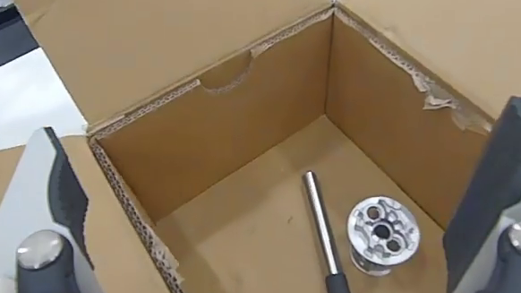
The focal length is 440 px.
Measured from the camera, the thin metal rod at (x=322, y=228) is 39.7 centimetres away.
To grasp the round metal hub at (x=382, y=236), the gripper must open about 6.0 centimetres.
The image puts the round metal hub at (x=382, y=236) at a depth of 35.5 centimetres.
